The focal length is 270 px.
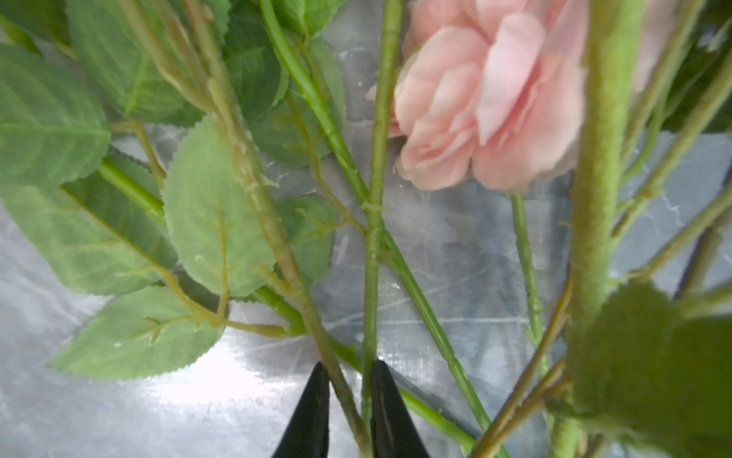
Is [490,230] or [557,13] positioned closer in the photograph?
[557,13]

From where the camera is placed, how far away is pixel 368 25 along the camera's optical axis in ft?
0.327

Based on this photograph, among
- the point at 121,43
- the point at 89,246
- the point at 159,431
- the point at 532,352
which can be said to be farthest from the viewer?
the point at 532,352

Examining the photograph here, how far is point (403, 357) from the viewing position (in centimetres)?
12.1

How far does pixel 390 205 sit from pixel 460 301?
0.166 ft

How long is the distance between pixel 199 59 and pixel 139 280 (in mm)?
69

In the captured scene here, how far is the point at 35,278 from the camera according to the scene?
8.9 cm

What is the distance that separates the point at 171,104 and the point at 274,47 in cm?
3.9

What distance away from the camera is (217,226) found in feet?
0.259

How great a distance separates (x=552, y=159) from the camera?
0.072 meters

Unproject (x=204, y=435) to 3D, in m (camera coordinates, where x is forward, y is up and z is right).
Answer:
(0.108, -0.076, -0.064)

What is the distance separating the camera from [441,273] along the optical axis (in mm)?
119

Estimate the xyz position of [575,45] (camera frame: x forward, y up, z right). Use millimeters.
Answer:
(67, 41, 49)

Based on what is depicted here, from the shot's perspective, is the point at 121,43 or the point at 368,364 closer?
the point at 121,43

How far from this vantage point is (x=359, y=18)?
9.9 cm

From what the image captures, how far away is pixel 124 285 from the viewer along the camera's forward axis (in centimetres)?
8.3

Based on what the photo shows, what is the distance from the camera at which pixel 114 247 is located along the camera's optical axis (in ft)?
0.268

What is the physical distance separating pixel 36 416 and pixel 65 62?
0.377ft

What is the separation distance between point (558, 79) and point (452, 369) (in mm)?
107

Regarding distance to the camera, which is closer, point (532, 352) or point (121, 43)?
point (121, 43)

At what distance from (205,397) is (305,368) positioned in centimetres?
3.9

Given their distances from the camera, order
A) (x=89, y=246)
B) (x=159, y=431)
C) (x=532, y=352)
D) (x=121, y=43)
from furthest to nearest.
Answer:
1. (x=532, y=352)
2. (x=159, y=431)
3. (x=89, y=246)
4. (x=121, y=43)

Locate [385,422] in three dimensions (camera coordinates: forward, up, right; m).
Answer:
(0.069, -0.044, 0.004)
